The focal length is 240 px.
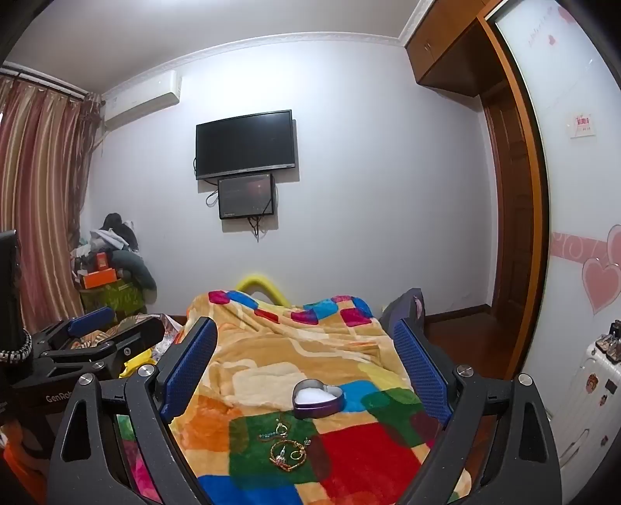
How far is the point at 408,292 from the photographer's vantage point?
1.582 m

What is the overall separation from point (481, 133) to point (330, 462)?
2.448m

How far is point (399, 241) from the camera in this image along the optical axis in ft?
5.469

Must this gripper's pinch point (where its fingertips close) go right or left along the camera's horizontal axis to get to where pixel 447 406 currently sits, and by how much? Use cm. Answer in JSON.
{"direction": "right", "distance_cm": 5.4}

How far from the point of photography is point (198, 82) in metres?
1.471

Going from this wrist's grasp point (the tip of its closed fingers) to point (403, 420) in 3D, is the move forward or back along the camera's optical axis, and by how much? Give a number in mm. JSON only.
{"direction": "forward", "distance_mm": 199}

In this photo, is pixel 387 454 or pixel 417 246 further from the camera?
pixel 417 246

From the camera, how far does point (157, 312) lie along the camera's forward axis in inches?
70.74

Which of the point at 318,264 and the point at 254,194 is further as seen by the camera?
the point at 318,264

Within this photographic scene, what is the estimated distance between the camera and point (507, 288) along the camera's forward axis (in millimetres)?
1457

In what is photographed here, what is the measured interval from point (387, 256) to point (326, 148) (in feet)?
2.935

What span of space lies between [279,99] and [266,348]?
168.1 centimetres

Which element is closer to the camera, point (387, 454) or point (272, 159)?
point (387, 454)

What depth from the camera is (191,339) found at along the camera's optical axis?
9.6cm

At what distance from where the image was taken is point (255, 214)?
1.583 metres

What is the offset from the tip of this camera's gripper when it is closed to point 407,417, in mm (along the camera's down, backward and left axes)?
(257, -208, -191)

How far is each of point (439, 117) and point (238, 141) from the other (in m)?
1.613

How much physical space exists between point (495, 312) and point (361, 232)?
149.4 cm

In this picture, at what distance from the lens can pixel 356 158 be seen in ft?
5.165

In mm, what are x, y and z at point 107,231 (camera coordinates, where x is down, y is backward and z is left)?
(-215, -1521, 1640)

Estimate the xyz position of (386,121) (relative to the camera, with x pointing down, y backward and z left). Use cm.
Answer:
(-101.7, -151.7, -63.3)

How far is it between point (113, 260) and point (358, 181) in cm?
189.8

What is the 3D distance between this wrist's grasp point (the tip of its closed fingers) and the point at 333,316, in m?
0.864

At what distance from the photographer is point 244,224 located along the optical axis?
1.667 meters

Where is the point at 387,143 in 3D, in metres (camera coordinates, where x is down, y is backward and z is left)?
(-0.835, -1.547, -0.622)
